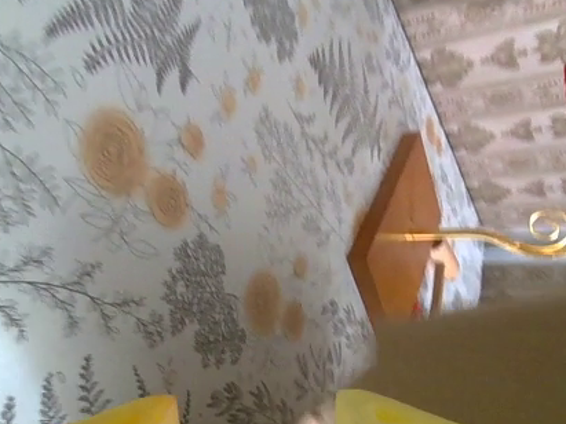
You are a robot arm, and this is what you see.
Q: Which is further into the scene, the point at (189, 366) or the point at (400, 209)?
A: The point at (400, 209) is the farther one.
Q: Tell which is farther away: the point at (212, 408) or the point at (543, 132).
A: The point at (543, 132) is deeper.
Q: Guess how far the point at (369, 251) is from the lens. I need it in inches.
A: That's 18.0 inches.
